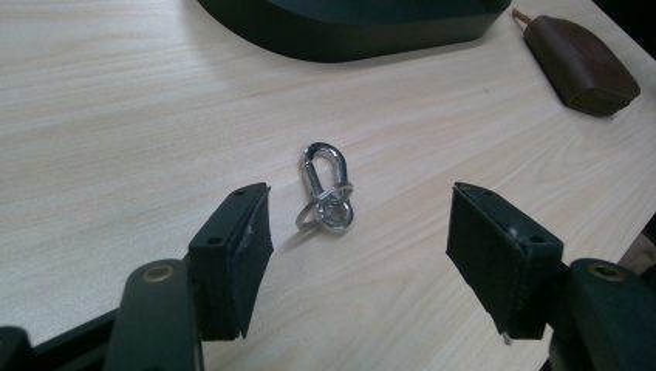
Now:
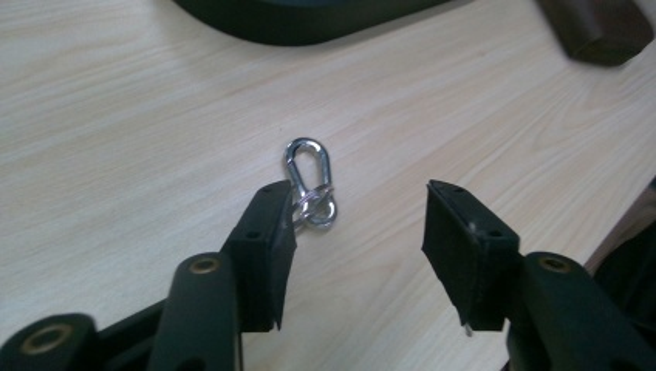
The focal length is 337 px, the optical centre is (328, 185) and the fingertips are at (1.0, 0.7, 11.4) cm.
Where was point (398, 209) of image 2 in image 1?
[411, 222]
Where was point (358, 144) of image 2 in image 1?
[373, 156]
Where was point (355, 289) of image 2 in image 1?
[368, 298]
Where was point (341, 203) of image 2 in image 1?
[355, 210]
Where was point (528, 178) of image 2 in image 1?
[534, 207]
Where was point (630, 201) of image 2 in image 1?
[630, 240]
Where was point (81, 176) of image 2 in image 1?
[93, 154]
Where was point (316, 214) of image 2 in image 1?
[332, 217]
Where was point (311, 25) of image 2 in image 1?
[333, 42]
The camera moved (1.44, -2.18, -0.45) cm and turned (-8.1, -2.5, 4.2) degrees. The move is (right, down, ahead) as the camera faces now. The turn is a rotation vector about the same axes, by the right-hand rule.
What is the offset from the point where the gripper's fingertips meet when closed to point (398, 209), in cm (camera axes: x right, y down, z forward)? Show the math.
Same point in image 1: (411, 222)
Lens distortion: small
Corrected for the turn = (411, 222) rotated by (8.1, 2.5, -4.2) degrees = (427, 168)
Shift in y = 168 - 209 = -41 px
Pixels from centre = 168 - 185 = -17 px
Depth = (focal length × move down - pixels from centre × move ahead) / shift = (337 × (-2.18) - (-17) × (-0.45)) / (-41) = (-734.66 - 7.65) / (-41) = -742.31 / (-41) = 18.1 cm
Right of the camera = (x - centre x) × depth / focal length = (398 - 328) × 18.1 / 337 = 3.8 cm
Down from the camera = (y - centre y) × depth / focal length = (209 - 185) × 18.1 / 337 = 1.3 cm
Offset = (right, down, depth) - fingertips = (3.8, 1.3, 18.1) - (1.0, 0.7, 11.4) = (2.8, 0.6, 6.7) cm
Would the fingertips close on that exact spot? no
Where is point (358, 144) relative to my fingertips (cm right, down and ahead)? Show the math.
Same point in image 1: (373, 156)
Lens distortion: small
Corrected for the turn = (373, 156) rotated by (8.1, 2.5, -4.2) degrees = (385, 103)
Shift in y = 103 - 144 = -41 px
Pixels from centre = 103 - 185 = -82 px
Depth = (focal length × move down - pixels from centre × move ahead) / shift = (337 × (-2.18) - (-82) × (-0.45)) / (-41) = (-734.66 - 36.9) / (-41) = -771.56 / (-41) = 18.8 cm
Right of the camera = (x - centre x) × depth / focal length = (358 - 328) × 18.8 / 337 = 1.7 cm
Down from the camera = (y - centre y) × depth / focal length = (144 - 185) × 18.8 / 337 = -2.3 cm
Offset = (right, down, depth) - fingertips = (1.7, -2.3, 18.8) - (1.0, 0.7, 11.4) = (0.7, -3.0, 7.4) cm
Would the fingertips close on that exact spot? no
